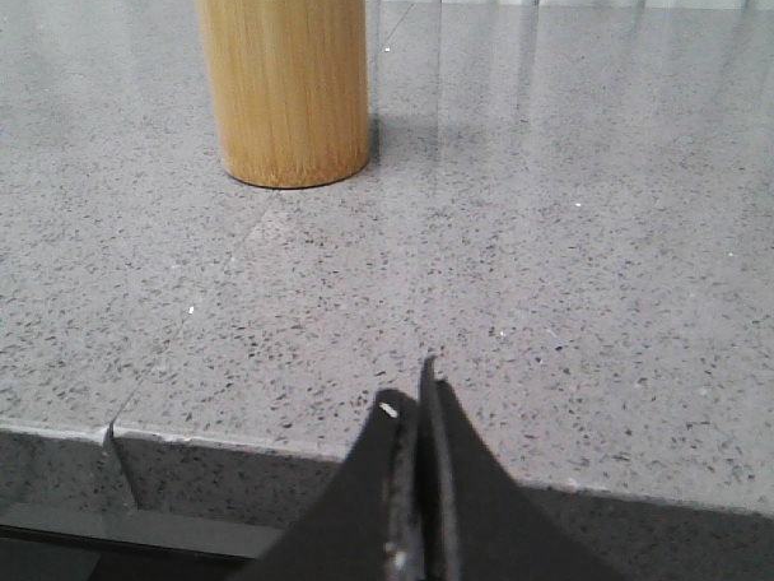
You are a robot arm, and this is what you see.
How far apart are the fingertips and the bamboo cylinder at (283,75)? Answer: Close to 0.214 meters.
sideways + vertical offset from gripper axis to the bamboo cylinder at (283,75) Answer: Shift 0.059 meters to the left and 0.050 meters up.
